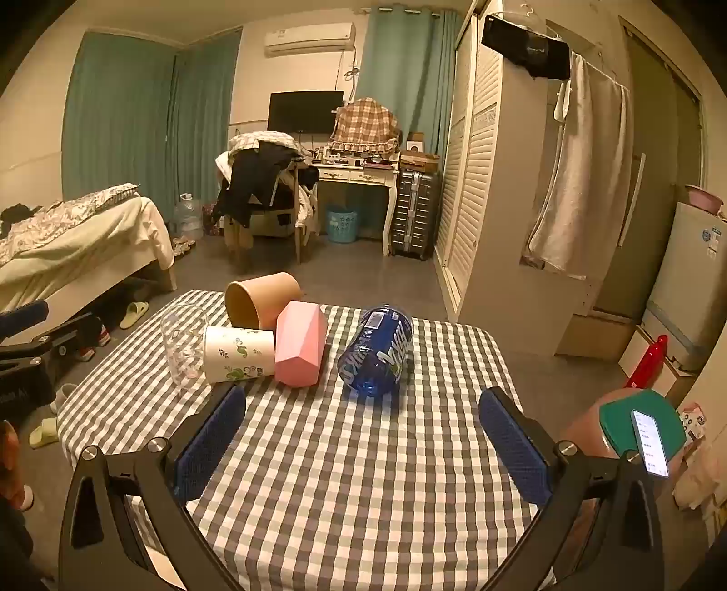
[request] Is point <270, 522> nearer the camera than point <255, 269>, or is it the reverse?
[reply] Point <270, 522>, I think.
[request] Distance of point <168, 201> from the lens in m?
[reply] Depth: 2.82 m.
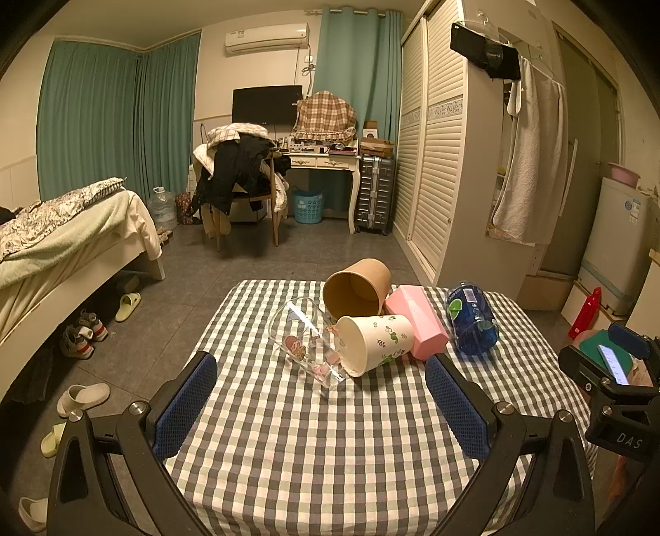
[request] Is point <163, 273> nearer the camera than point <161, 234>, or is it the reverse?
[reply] Point <163, 273>, I think.
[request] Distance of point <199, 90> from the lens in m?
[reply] Depth: 2.04 m.
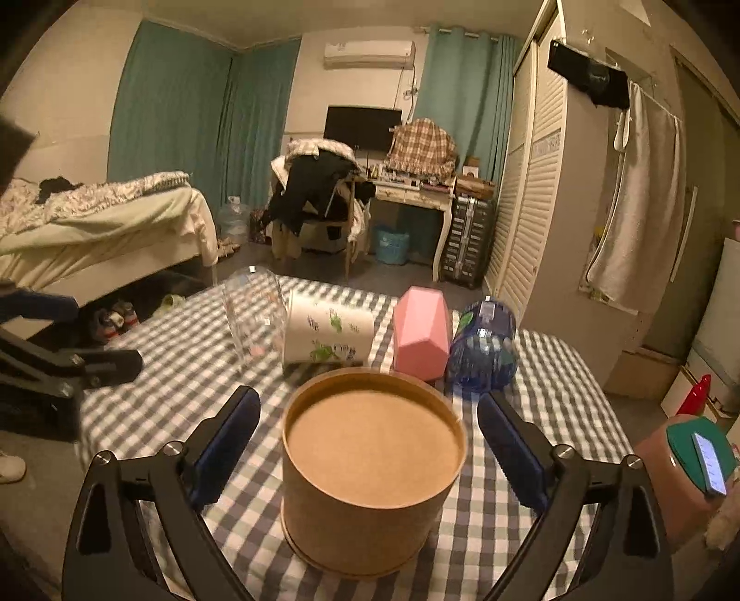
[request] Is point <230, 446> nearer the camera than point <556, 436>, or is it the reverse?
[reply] Point <230, 446>, I think.
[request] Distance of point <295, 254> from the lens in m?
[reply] Depth: 2.00 m.
